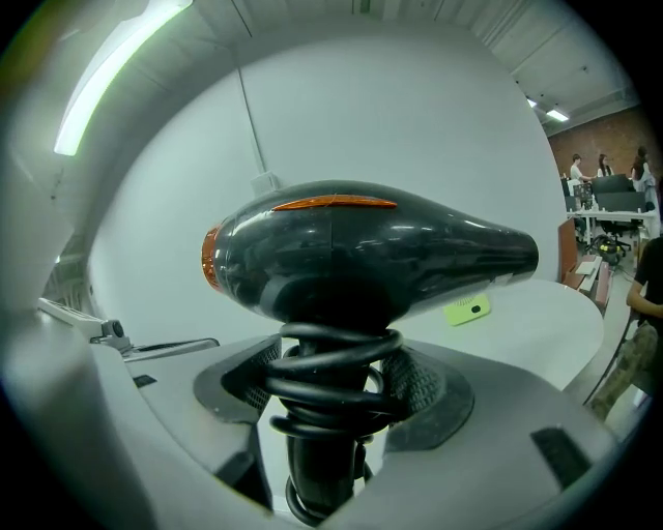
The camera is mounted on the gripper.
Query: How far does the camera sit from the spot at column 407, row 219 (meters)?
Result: 0.069 m.
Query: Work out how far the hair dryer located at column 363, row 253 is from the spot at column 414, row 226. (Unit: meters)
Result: 0.029 m.
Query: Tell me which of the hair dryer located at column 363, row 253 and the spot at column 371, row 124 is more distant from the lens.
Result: The spot at column 371, row 124.
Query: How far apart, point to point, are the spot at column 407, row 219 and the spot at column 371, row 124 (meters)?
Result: 0.654 m.
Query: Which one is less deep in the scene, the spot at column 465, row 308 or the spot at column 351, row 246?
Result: The spot at column 351, row 246.
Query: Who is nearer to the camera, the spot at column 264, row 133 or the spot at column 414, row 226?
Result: The spot at column 414, row 226.
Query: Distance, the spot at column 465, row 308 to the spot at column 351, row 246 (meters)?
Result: 0.459 m.
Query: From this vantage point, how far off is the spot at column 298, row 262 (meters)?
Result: 0.072 m.
